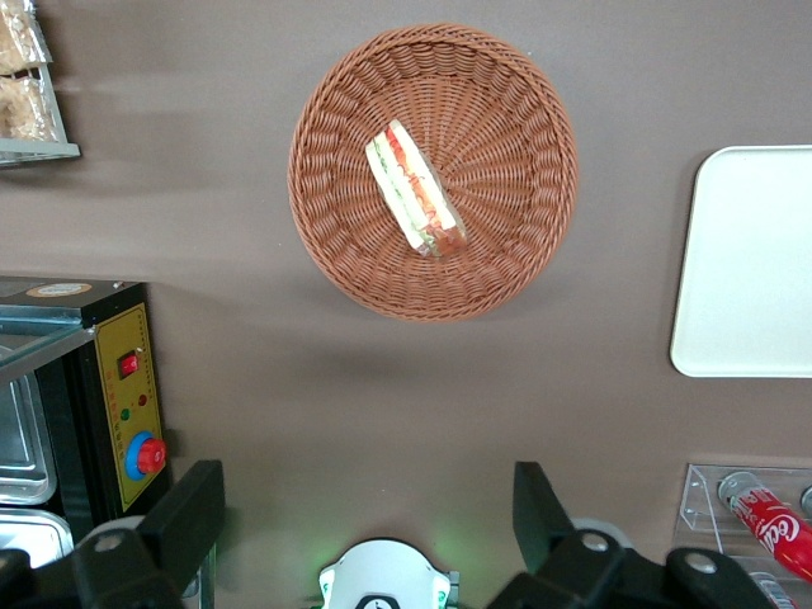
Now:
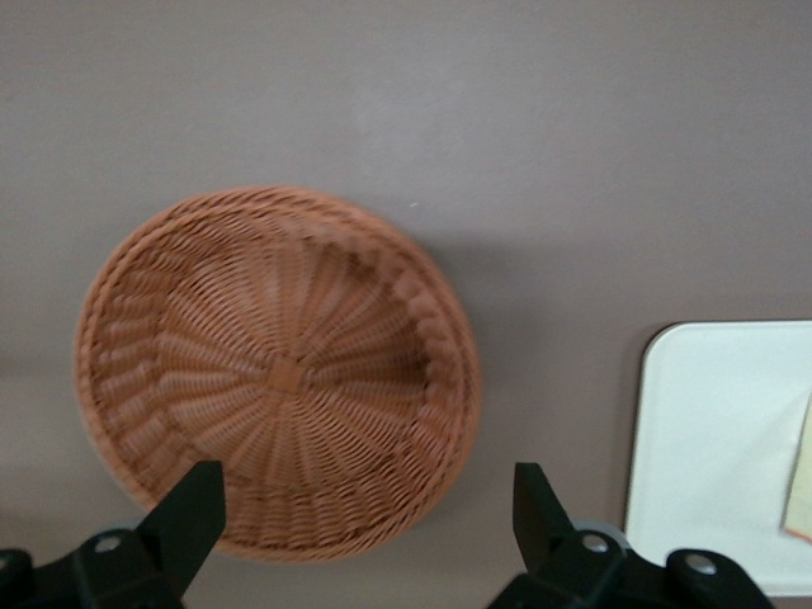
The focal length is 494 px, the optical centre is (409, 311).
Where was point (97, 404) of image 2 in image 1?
[302, 191]
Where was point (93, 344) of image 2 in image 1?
[304, 144]
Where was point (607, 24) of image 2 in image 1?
out of view
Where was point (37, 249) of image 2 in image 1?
[254, 86]
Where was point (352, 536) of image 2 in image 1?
[475, 300]
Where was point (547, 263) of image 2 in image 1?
[626, 99]
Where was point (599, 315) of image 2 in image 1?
[664, 141]
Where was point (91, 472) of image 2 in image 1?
[275, 265]
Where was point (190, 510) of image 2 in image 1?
on the gripper
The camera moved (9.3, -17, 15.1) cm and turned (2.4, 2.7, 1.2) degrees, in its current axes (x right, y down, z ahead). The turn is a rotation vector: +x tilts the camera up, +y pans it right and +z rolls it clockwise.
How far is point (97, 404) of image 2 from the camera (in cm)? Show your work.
Same point in image 1: (302, 191)
Lens distortion: small
Corrected for the turn = (302, 191) rotated by (-2.4, -2.7, -1.2) degrees = (276, 214)
Shift in y = 214 - 404 = -190 px
Pixels from centre = 214 - 311 = -97 px
Depth = (focal length * move down - pixels from centre * move ahead) / shift = (494 * (-17) - (-97) * 15.1) / (-190) = (-8398 - (-1464.7)) / (-190) = -6933.3 / (-190) = 36.5 cm
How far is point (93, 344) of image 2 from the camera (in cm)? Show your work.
Same point in image 1: (304, 144)
Lens distortion: small
Corrected for the turn = (304, 144) rotated by (-2.4, -2.7, -1.2) degrees = (278, 167)
Shift in x = 278 - 93 = 185 px
Pixels from centre = 278 - 409 = -131 px
Depth = (focal length * move right - pixels from centre * move ahead) / shift = (494 * 9.3 - (-131) * 15.1) / 185 = (4594.2 - (-1978.1)) / 185 = 6572.3 / 185 = 35.5 cm
